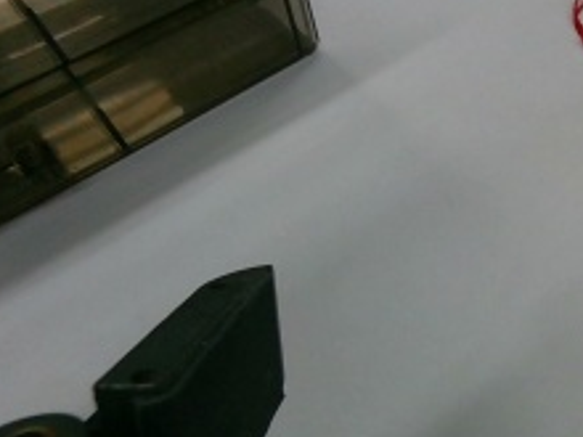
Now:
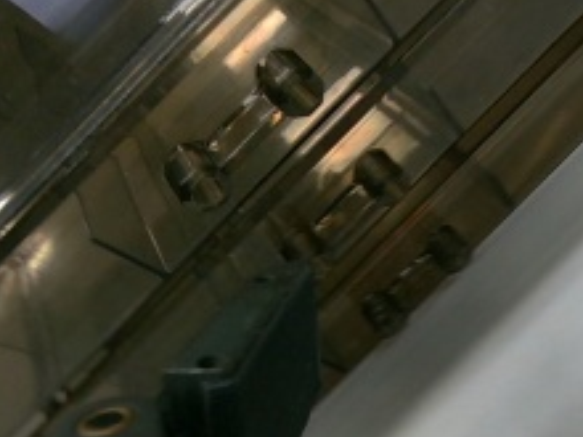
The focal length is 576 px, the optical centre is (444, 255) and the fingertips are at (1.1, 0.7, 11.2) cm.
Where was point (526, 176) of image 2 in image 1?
[145, 124]
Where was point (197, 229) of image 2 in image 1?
out of view
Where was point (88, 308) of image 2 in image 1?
out of view
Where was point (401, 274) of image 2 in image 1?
out of view
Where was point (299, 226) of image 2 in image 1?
out of view
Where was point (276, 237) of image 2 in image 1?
out of view
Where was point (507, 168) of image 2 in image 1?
[123, 110]
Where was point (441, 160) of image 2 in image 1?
[48, 75]
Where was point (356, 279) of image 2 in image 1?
out of view
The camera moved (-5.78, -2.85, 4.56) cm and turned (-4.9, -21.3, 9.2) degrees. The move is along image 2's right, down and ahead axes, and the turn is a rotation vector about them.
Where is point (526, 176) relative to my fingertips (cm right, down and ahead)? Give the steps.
Match in image 1: (145, 124)
Lens distortion: small
Without the rotation = (145, 124) rotated by (4.9, 21.3, -9.2) degrees = (360, 118)
Shift in x = 360 - 526 = -166 px
Pixels from centre = 360 - 444 = -84 px
Depth = (focal length * move right - pixels from centre * move ahead) / shift = (576 * (-5.78) - (-84) * 4.56) / (-166) = (-3329.28 - (-383.04)) / (-166) = -2946.24 / (-166) = 17.7 cm
Right of the camera = (x - centre x) * depth / focal length = (526 - 444) * 17.7 / 576 = 2.5 cm
Down from the camera = (y - centre y) * depth / focal length = (176 - 255) * 17.7 / 576 = -2.4 cm
From the fingertips = (right, down, depth) - fingertips = (2.5, -2.4, 17.7) - (1.1, 0.7, 11.2) = (1.4, -3.1, 6.5) cm
Would the fingertips close on that exact spot? no
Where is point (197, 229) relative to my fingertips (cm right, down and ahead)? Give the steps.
Match in image 1: out of view, so can't triangulate
Estimated depth ≈ 12.1 cm
Right of the camera = (x - centre x) * depth / focal length = (197 - 444) * 12.1 / 576 = -5.2 cm
Down from the camera = (y - centre y) * depth / focal length = (229 - 255) * 12.1 / 576 = -0.5 cm
From the fingertips = (right, down, depth) - fingertips = (-5.2, -0.5, 12.1) - (1.1, 0.7, 11.2) = (-6.3, -1.2, 0.9) cm
Would the fingertips close on that exact spot? no
